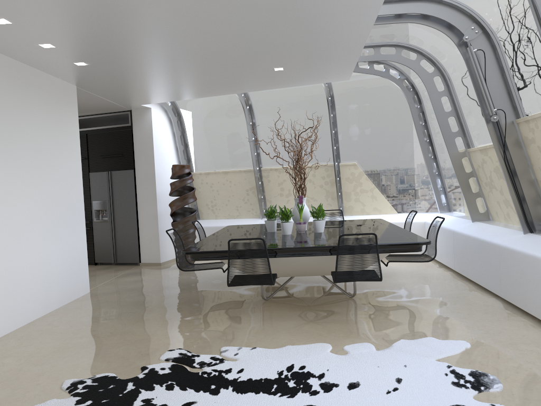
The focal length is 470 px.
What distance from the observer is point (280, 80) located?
6.86 meters

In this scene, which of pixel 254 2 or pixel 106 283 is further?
pixel 106 283

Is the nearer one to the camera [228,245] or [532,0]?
[532,0]

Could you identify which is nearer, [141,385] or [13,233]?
[141,385]

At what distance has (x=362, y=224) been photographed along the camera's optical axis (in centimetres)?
656

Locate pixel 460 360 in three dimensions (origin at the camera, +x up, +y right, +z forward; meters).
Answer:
(-1.18, 1.42, 3.49)

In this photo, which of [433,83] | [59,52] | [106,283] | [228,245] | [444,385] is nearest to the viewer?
[444,385]

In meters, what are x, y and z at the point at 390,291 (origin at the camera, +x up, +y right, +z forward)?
(-1.09, 1.48, 5.76)

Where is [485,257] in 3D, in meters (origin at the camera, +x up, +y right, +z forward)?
(-0.62, 2.48, 5.40)

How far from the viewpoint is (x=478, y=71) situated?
15.8ft

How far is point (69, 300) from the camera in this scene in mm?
6072

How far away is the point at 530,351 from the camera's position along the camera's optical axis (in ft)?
11.8

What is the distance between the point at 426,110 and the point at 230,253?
200 inches

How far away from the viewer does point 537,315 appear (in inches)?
167

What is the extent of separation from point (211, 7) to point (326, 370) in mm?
3059

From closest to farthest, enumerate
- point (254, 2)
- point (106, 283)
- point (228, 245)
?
point (254, 2), point (228, 245), point (106, 283)

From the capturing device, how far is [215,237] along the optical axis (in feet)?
19.5

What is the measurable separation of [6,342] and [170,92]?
4238 mm

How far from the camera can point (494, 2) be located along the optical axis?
4393mm

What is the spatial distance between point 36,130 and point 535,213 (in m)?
5.62

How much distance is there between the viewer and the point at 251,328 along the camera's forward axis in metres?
4.57

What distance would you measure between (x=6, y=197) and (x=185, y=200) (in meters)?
3.44

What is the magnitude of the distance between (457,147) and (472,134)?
0.74 meters
